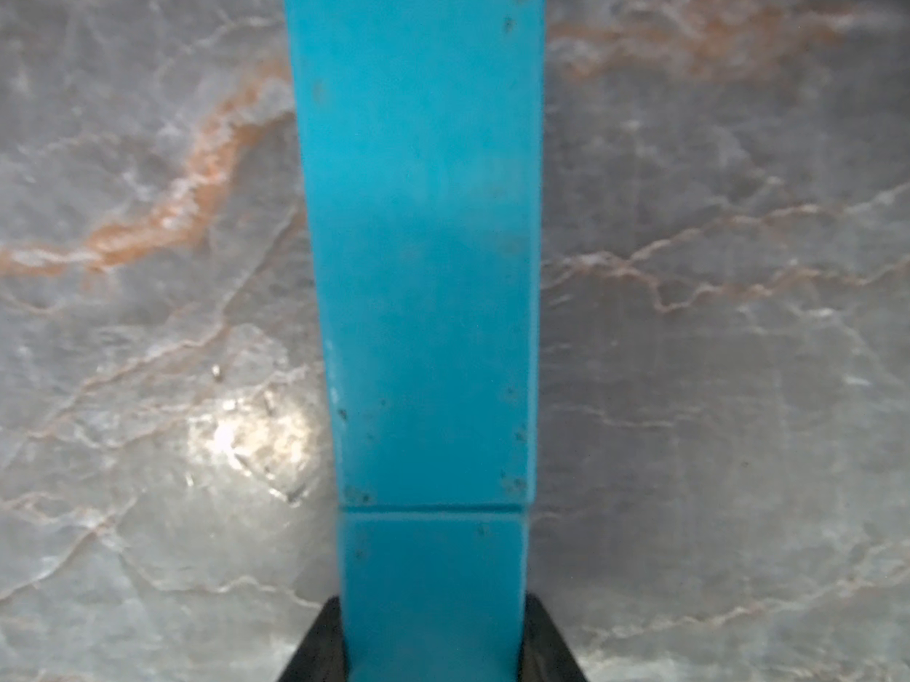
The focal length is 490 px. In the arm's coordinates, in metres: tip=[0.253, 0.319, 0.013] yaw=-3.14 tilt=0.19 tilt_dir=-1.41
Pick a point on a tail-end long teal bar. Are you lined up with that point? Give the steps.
Tail-end long teal bar: pixel (430, 560)
Going straight down, the gripper lands at: (429, 632)
Gap right in the image ≈ 0.001 m
Gap up in the image ≈ 0.024 m
Image right, in the arm's axes = (cos(yaw), sin(yaw)) = (cos(-3.14), sin(-3.14)) = (-1.000, -0.002)
Image up, in the arm's axes = (-sin(yaw), cos(yaw)) = (0.002, -1.000)
Move = gap right × image right + gap up × image up = 0.001 × (-1.000, -0.002) + 0.024 × (0.002, -1.000) = (-0.001, -0.024) m
Target = tip + move = (0.253, 0.319) + (-0.001, -0.024) = (0.252, 0.295) m
Distance to move = √((-0.001)² + (-0.024)²) = 0.024 m
Lined up (within 0.02 m)? 0.024 ≥ 0.02, so no
